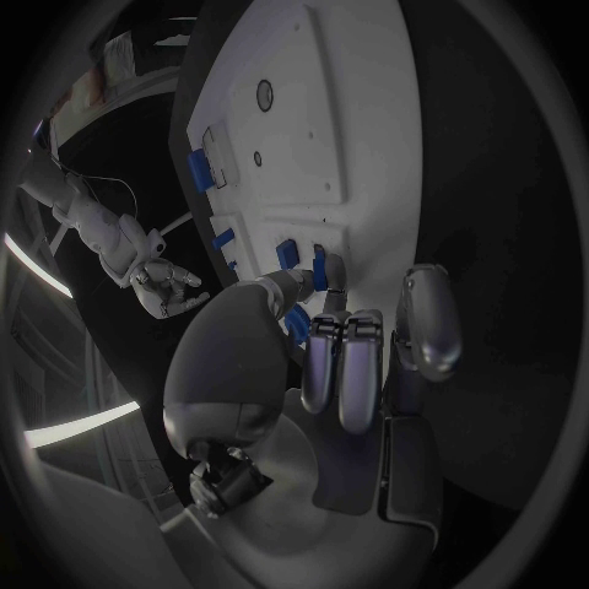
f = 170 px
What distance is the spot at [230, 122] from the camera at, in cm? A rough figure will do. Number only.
14

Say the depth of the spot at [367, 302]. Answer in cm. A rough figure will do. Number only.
13

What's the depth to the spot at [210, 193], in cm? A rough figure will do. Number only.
28

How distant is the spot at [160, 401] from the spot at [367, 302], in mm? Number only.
1741

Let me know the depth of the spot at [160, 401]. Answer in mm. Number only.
1049

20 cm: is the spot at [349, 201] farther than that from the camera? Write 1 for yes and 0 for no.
0

